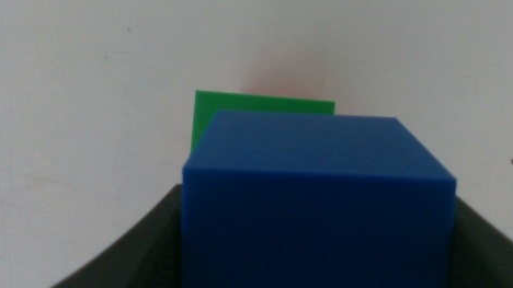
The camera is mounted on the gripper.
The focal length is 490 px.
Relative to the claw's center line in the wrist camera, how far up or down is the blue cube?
Moving 1.8 cm up aligns it.
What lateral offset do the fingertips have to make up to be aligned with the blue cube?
Just about 0.2 cm to the right.
